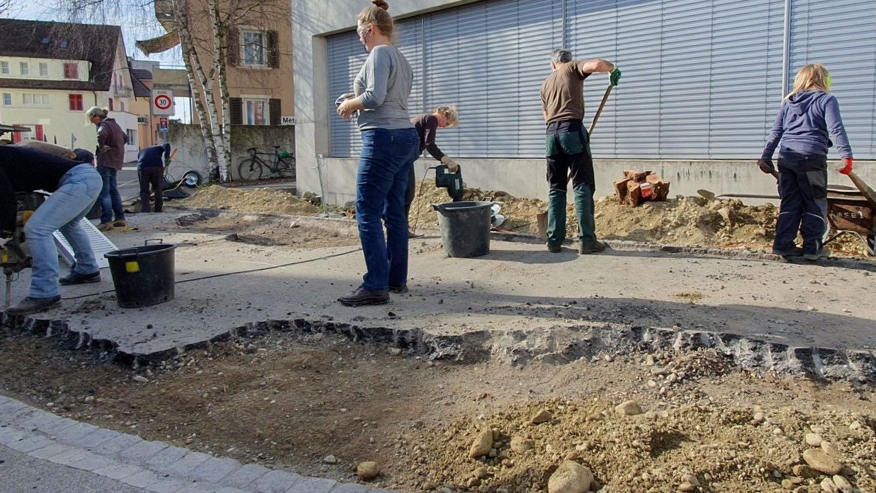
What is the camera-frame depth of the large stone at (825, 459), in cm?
220.9
